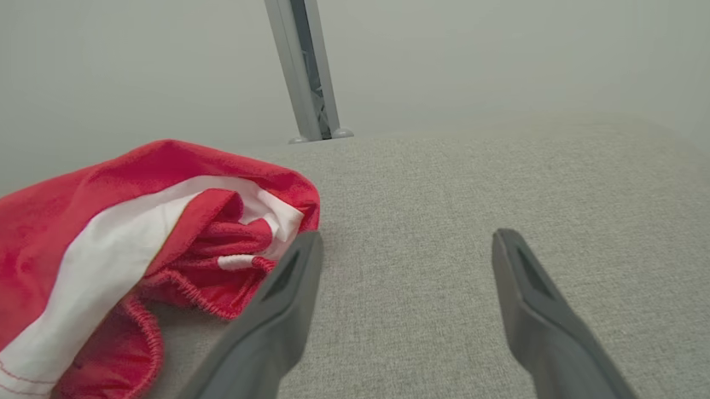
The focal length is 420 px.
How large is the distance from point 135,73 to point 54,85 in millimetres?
125

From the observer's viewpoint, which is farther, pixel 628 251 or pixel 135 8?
pixel 135 8

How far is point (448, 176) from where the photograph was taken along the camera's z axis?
331 millimetres

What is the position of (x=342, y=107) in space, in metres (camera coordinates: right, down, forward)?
(-0.020, -0.156, 0.728)

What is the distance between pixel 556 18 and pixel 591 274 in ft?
1.816

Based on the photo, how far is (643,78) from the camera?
67.8cm

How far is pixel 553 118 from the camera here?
1.366ft

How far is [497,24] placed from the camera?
640 mm

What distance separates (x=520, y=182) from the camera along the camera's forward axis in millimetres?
310

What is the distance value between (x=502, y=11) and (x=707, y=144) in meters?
0.512

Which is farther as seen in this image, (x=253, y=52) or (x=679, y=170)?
(x=253, y=52)

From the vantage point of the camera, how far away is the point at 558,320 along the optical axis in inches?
2.94

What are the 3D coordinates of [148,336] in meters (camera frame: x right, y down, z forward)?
(-0.096, 0.064, 0.205)

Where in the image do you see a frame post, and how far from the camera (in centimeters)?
(287,2), 63.6 centimeters

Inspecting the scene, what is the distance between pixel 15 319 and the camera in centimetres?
18.6

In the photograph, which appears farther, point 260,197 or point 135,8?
point 135,8

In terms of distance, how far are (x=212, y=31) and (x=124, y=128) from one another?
22.5 centimetres

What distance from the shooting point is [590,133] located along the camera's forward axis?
1.229 ft
